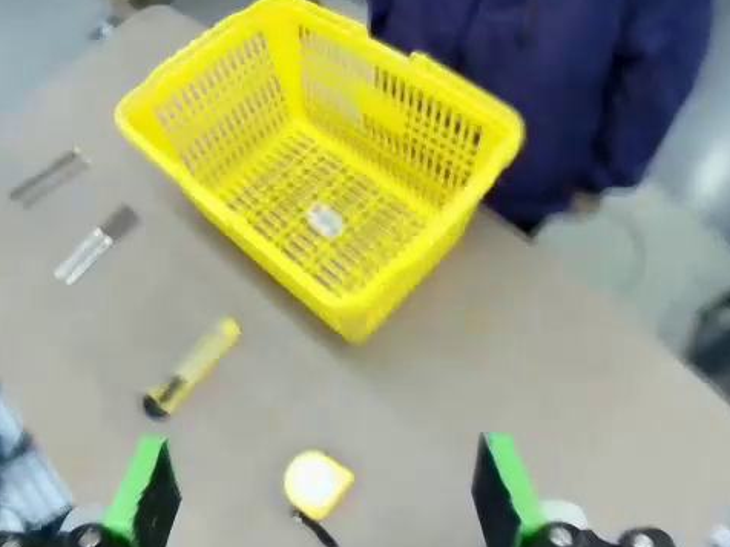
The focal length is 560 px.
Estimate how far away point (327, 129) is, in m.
0.72
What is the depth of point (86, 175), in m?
0.78
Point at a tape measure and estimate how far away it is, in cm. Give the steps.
Pixel: (318, 483)
Edge pixels: (284, 491), (340, 504)
Apparent size = sqrt((340 - 284)^2 + (504 - 491)^2) = 57 px
Real size: about 5.7 cm
Distance from the camera = focal length * real size / apparent size = 560 * 5.7 / 57 = 56.0 cm
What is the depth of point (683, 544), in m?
0.45
